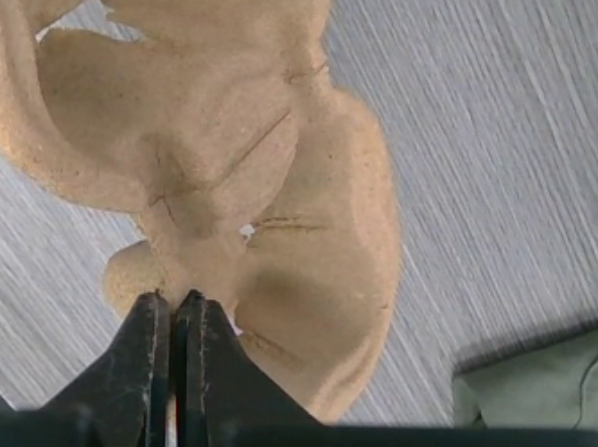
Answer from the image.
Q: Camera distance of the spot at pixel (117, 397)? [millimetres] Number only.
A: 86
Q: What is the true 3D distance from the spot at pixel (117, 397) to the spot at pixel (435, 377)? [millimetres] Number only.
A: 309
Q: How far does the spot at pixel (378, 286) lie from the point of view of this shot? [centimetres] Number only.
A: 17.7
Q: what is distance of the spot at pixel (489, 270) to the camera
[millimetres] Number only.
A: 360
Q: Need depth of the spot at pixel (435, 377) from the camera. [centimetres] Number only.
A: 37.5
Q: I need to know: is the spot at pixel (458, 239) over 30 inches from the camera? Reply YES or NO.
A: NO
